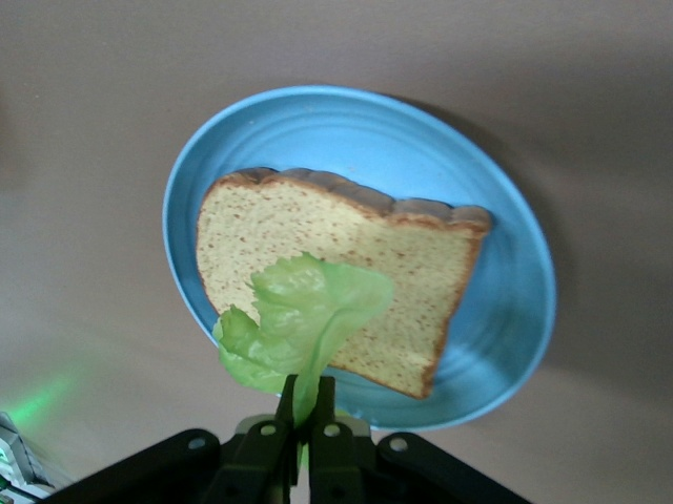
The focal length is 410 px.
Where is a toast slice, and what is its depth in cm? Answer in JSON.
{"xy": [263, 215], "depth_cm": 19.1}
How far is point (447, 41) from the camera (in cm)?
15.4
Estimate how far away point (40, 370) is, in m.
0.44
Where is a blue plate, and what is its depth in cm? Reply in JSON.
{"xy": [368, 137], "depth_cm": 16.8}
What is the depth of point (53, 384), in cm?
45.0
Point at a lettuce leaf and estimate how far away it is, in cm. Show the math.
Pixel: (313, 301)
Edge pixels: (251, 285), (338, 348)
Apparent size = √((338 - 251)² + (348 - 285)²) = 107 px
Real size ≈ 3.7 cm
Distance from the camera = focal length × real size / apparent size = 410 × 3.7 / 107 = 14.2 cm
